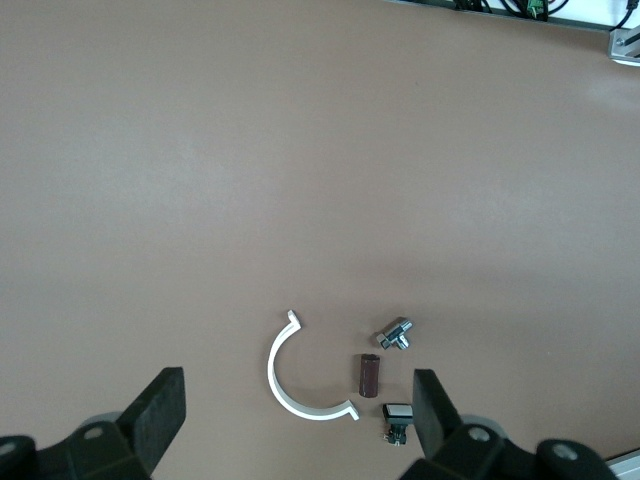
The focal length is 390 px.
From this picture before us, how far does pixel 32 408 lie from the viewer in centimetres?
59.1

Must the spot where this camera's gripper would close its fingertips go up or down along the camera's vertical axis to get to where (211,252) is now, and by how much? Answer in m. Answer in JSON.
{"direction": "up", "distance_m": 0.050}

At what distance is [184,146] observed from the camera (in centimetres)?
57.9

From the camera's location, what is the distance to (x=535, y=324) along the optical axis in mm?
635

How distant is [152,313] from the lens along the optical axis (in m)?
0.594

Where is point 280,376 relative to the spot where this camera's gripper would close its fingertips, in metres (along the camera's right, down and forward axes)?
(-0.057, 0.147, 0.449)

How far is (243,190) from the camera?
1.934ft

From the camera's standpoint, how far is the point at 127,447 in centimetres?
10.5

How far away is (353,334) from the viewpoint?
2.021 feet

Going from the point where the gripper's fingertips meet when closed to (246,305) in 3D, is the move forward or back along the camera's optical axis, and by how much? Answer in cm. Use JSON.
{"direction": "forward", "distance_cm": 43.8}

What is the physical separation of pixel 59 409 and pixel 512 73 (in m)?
0.879

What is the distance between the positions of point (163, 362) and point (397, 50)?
0.602 metres

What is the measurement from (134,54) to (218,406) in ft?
1.803

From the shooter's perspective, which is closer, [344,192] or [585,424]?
[344,192]

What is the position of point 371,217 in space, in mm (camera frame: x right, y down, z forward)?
(75, -42, 605)

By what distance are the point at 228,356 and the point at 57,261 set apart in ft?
0.966

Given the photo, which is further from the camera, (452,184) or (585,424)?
(585,424)

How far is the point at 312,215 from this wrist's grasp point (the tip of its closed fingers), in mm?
448

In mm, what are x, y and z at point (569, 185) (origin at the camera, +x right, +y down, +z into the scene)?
(399, -95, 622)

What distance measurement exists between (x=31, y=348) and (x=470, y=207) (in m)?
0.713

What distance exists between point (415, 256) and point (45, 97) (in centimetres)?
60.2

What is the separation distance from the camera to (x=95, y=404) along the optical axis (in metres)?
0.597

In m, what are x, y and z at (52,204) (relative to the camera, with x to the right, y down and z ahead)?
(-0.404, -0.059, 0.573)

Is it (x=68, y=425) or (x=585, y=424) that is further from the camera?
(x=585, y=424)

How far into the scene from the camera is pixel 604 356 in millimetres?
648
